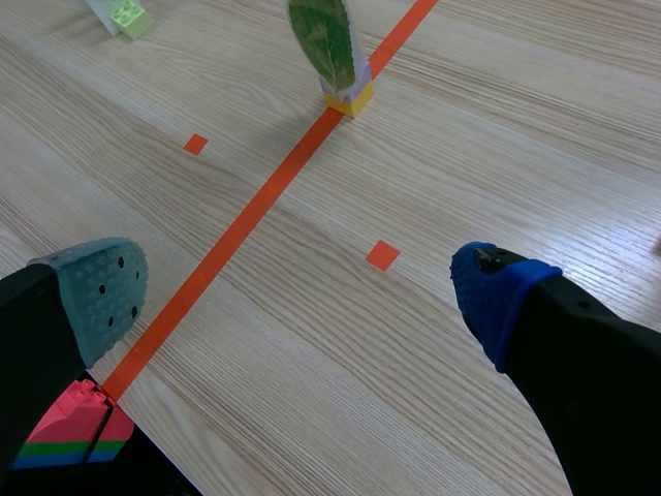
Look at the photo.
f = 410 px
Estimate the real-world distance between the surface at 234,174 and the surface at 258,238. Answer: 7.2 cm
Tell me the distance from the viewpoint to the surface at 429,434. Answer: 25.8 cm
Less than 21 cm between the lens and the surface at 241,190? Answer: No
Next: the surface at 334,403 or the surface at 234,174, which is closer to the camera? Answer: The surface at 334,403
I'd like to know the distance between the surface at 334,403 and the surface at 58,244. Answer: 30.1 cm
Can you tell me whether the surface at 31,370 or the surface at 58,244 is closer to the camera? Answer: The surface at 31,370
What's the range from the camera to the surface at 258,238? Answer: 33.8 cm
